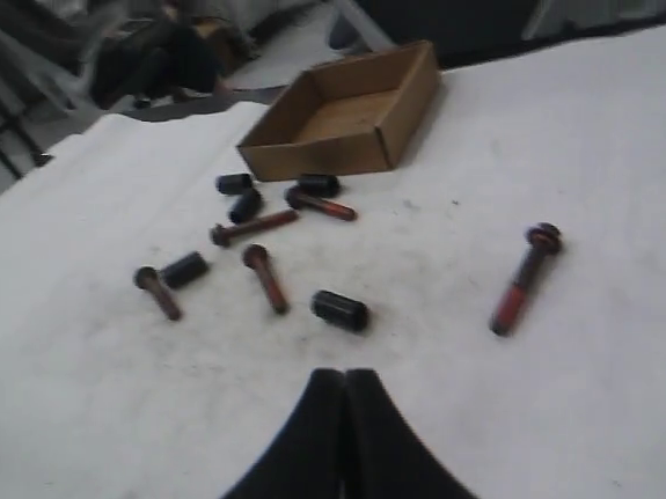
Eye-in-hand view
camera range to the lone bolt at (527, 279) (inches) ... 12.5
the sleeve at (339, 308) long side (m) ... 0.039
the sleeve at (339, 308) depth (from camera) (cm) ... 34.5
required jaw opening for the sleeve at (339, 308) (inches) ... 0.7
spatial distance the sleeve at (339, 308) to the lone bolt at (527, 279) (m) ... 0.110
